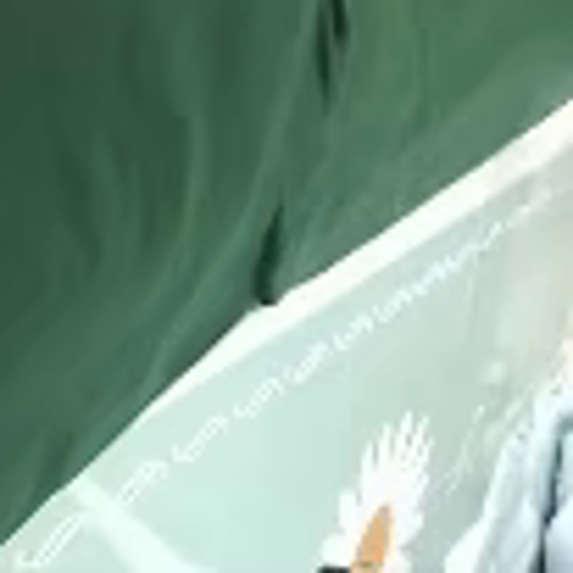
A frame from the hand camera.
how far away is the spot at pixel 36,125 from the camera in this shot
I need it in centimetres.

approx. 26.1 cm

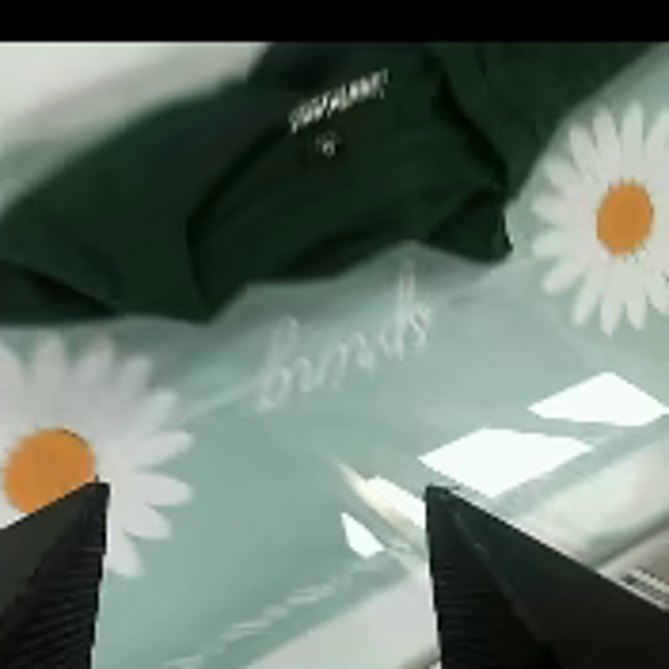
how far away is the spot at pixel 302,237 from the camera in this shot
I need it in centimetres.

approx. 37.1 cm

